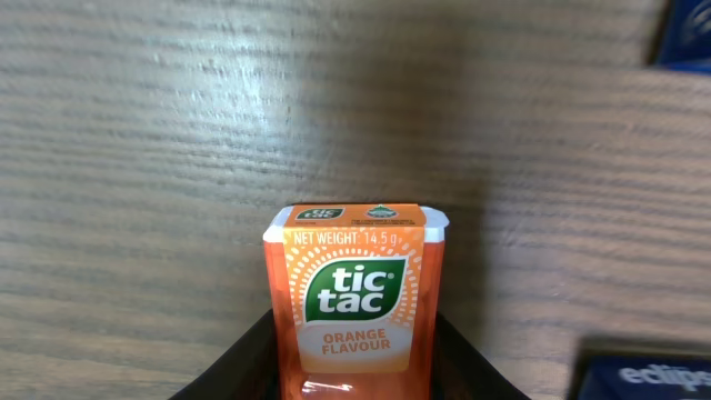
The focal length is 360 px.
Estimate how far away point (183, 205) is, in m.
0.094
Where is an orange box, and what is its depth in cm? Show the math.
Location: (353, 253)
Endpoints: (273, 302), (437, 302)
Apparent size = 437 - 273 = 164 px
Actual size ~ 3.4 cm
Depth = focal length * actual size / apparent size = 360 * 3.4 / 164 = 7.5 cm
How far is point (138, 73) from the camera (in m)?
0.085
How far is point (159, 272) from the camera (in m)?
0.099
